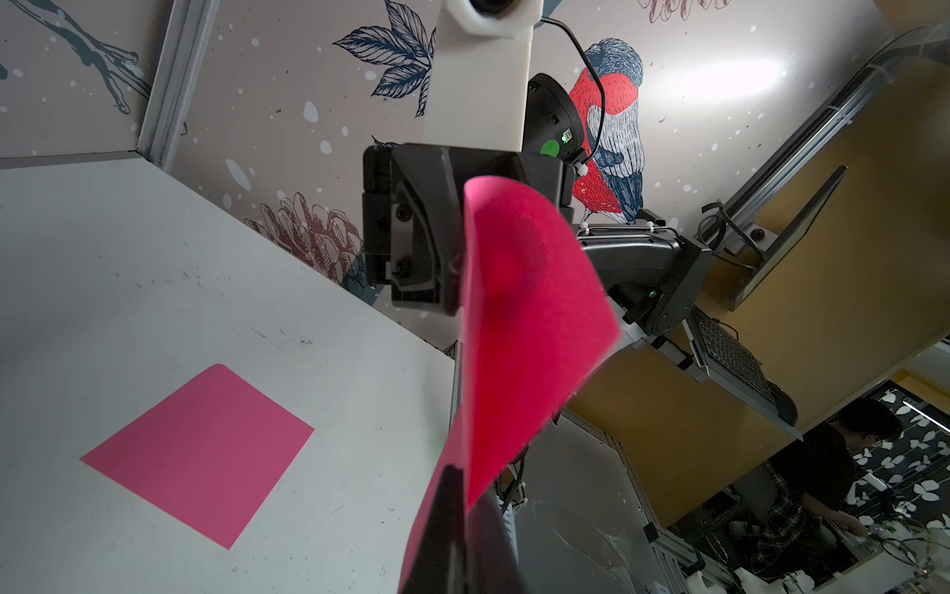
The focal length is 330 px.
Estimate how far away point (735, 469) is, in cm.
102.6
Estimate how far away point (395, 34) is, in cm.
59.5
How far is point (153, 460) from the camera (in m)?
0.313
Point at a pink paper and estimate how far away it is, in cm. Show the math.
Location: (203, 456)
Edge pixels: (149, 410), (268, 494)
Apparent size = √((268 - 149)² + (494 - 410)²) = 146 px
Physical size ≈ 14.5 cm
Depth = focal length × physical size / apparent size = 330 × 14.5 / 146 = 32.8 cm
